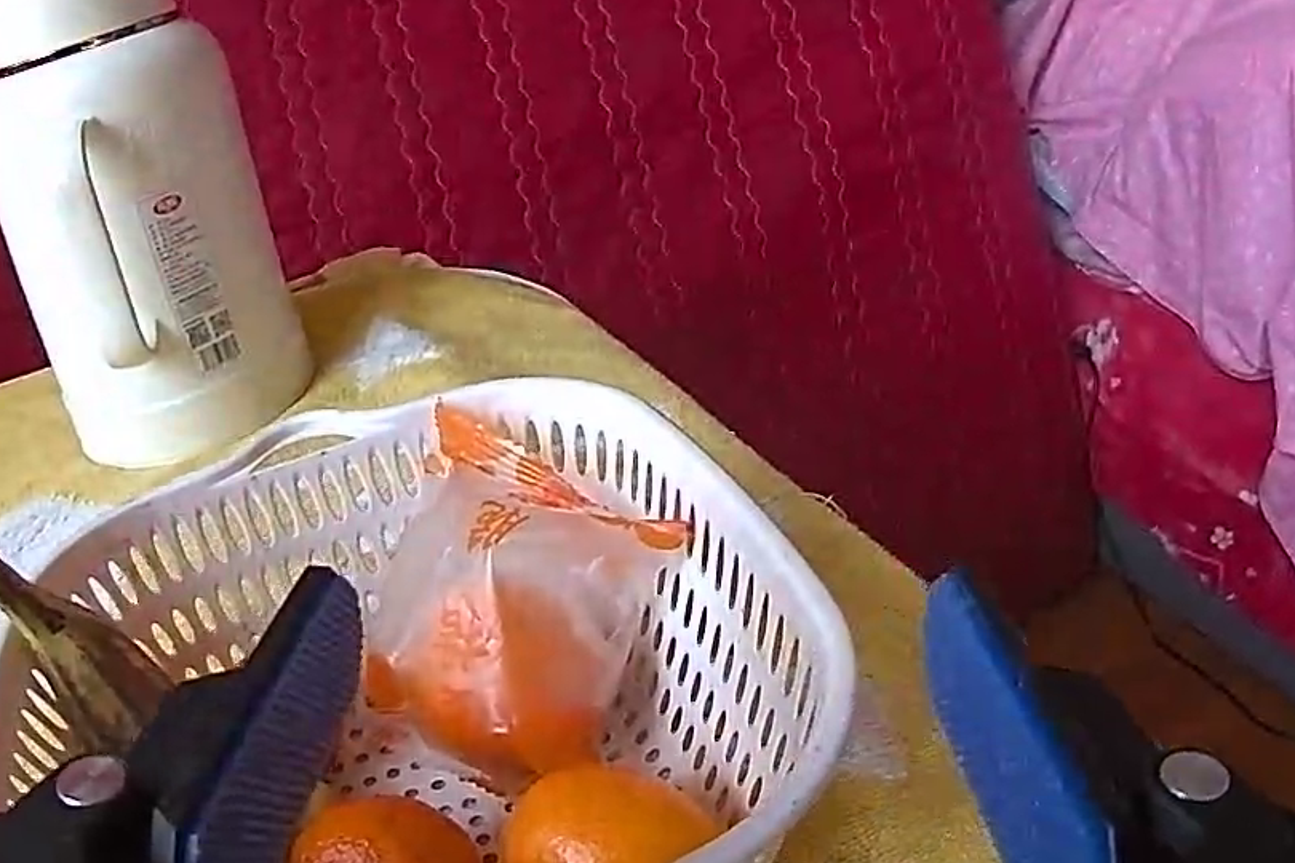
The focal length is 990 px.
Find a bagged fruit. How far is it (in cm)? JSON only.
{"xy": [515, 585], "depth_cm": 20.2}
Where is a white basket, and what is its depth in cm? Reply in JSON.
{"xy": [737, 694], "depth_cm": 19.1}
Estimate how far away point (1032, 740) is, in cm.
8.3
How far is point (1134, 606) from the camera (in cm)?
111.2
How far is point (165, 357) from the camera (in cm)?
38.0
